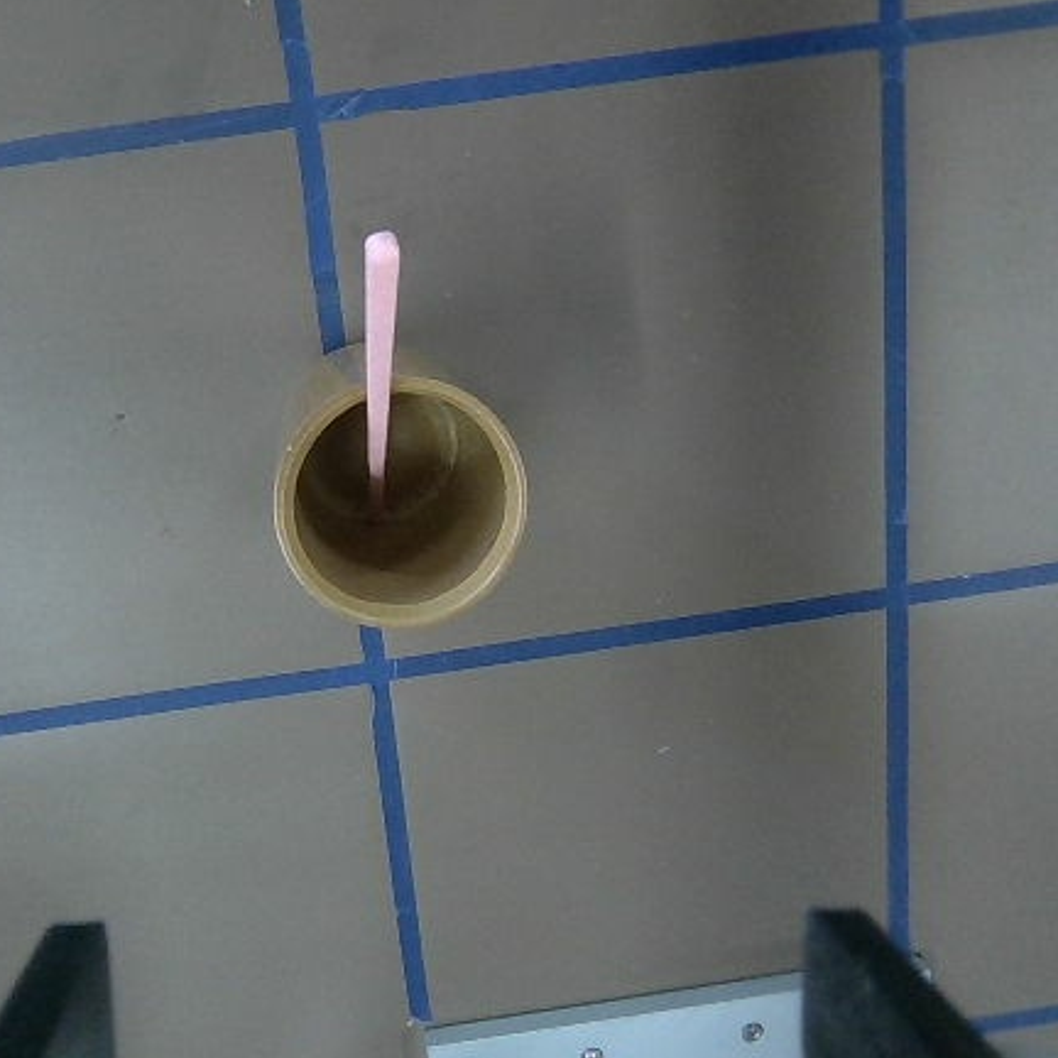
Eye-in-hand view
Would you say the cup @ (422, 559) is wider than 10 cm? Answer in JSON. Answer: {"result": false}
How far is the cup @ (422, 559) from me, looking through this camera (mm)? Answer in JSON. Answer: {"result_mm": 423}
